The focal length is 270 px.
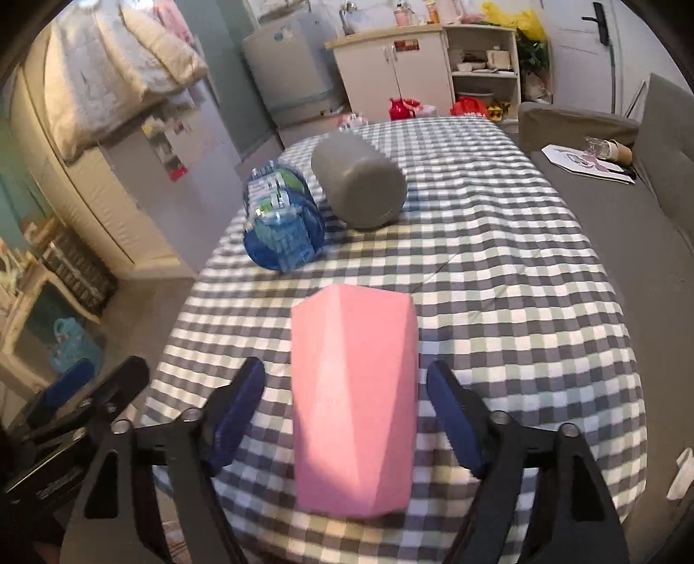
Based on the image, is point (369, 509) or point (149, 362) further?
point (149, 362)

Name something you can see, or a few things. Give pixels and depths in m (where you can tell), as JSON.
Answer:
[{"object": "grey sofa", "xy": [629, 225]}, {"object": "pink faceted cup", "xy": [353, 403], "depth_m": 0.092}, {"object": "checked tablecloth", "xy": [499, 304], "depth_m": 0.157}]

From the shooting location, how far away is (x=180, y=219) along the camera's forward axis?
41.37 inches

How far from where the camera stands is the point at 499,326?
14.8cm

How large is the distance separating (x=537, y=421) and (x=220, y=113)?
1.82m

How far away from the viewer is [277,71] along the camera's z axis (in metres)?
1.30

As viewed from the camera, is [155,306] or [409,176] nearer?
[409,176]

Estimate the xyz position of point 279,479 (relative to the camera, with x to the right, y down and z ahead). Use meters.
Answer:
(-0.040, 0.111, 0.127)

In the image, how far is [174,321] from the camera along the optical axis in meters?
1.06

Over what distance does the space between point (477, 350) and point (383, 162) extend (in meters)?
0.16

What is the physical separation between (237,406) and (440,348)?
4.73 inches

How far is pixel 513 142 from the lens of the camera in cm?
28.8

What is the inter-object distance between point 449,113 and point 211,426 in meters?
1.93

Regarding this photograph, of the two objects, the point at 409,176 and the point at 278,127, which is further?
the point at 278,127

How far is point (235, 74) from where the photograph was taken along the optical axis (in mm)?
1232

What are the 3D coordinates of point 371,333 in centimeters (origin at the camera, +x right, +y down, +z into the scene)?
(1.0, 1.7, 10.6)

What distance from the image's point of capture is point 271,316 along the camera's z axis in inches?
8.22

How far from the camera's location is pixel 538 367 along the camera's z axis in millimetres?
124
